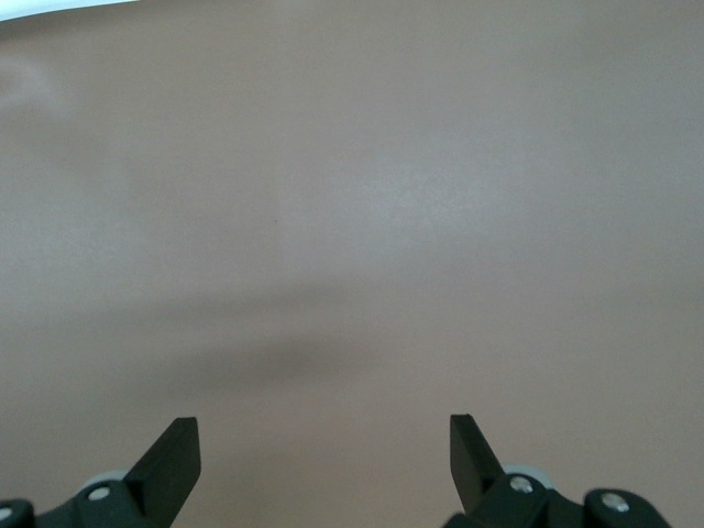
3D dist the point at column 551, row 299 to the point at column 268, row 494 = 0.486 m
the point at column 551, row 299 camera depth = 0.588 m
point-to-point distance the point at column 102, row 417–the point at column 217, row 329 = 0.208 m
distance between the point at column 388, row 305 and the point at column 42, row 39 = 0.592 m
viewer distance to the point at column 42, row 39 = 0.570 m
the point at column 217, row 329 depth value = 0.594 m
depth of the point at column 562, row 234 = 0.583 m
the point at column 102, row 417 depth estimate = 0.598 m
